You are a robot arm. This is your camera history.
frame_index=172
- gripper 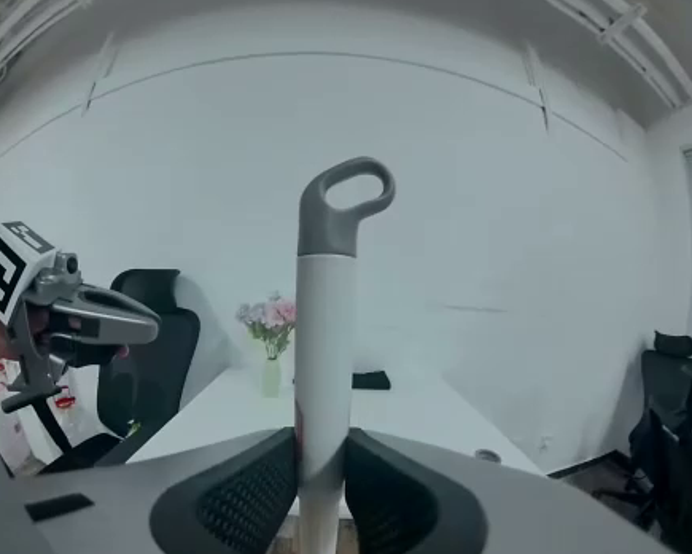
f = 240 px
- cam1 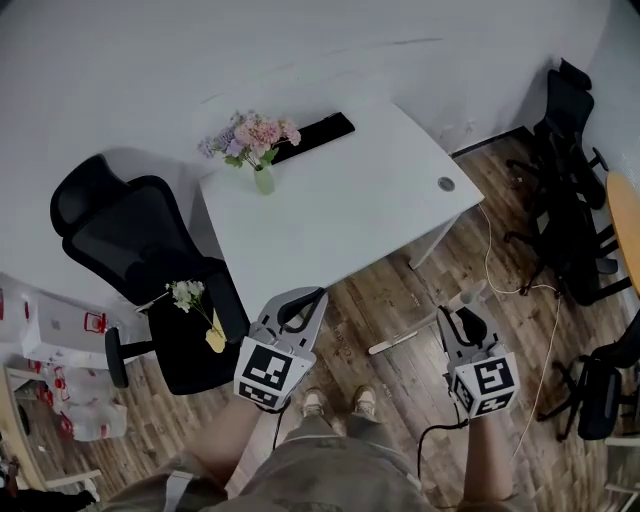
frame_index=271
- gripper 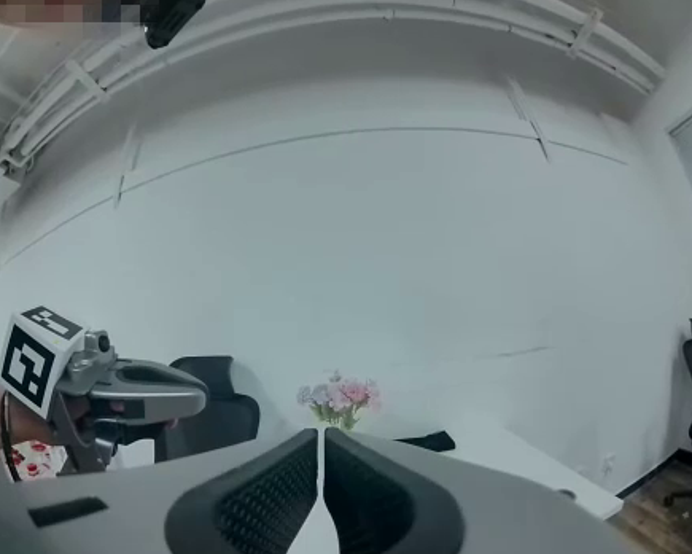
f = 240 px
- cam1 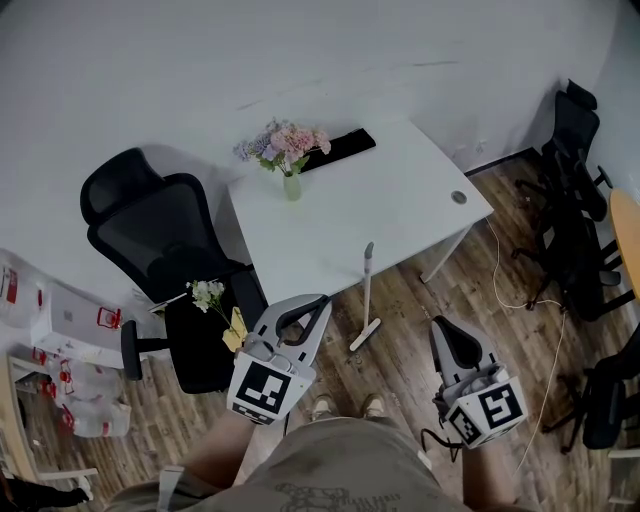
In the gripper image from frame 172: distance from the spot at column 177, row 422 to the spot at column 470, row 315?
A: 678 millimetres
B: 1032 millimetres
B
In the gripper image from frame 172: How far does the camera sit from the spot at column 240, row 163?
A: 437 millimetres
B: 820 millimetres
B
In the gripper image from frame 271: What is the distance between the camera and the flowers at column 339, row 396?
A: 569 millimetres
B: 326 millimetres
A
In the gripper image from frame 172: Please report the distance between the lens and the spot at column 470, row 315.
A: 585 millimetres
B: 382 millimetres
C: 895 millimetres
C
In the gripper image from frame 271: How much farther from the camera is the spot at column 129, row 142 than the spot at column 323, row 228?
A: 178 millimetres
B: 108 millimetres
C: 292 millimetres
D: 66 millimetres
A
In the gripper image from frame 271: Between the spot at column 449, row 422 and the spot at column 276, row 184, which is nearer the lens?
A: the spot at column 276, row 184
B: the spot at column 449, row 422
B
